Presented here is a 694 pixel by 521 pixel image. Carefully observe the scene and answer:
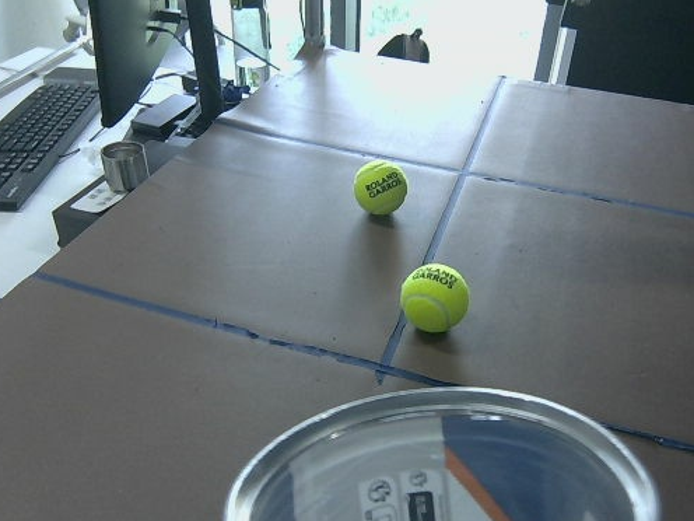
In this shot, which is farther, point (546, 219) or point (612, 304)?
point (546, 219)

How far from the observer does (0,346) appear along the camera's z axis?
0.64 m

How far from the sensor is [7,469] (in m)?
0.53

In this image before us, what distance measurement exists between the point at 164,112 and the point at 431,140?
53.1cm

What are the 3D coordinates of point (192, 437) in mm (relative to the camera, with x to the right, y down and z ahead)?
(-128, 147, 552)

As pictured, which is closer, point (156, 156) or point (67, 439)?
point (67, 439)

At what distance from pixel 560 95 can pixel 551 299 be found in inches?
23.37

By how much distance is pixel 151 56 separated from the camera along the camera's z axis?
3.532 ft

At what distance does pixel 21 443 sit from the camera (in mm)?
546

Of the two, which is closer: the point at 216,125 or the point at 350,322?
the point at 350,322

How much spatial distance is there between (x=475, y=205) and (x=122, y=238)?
442 millimetres

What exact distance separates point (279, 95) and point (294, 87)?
44 mm

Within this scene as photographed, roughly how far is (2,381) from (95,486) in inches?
6.20

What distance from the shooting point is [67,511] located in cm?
49.7

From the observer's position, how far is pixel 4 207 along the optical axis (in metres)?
1.01

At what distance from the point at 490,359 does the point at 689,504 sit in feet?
0.67

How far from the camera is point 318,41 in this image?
1282mm

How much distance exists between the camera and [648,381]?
60.3 cm

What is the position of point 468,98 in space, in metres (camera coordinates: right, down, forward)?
(0.214, -0.286, 1.135)

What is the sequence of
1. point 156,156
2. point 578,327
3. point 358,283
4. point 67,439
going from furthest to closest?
point 156,156
point 358,283
point 578,327
point 67,439

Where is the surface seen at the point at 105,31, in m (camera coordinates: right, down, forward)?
(-0.316, -0.301, 0.867)

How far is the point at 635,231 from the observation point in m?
0.81

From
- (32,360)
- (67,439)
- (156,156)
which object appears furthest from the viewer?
(156,156)
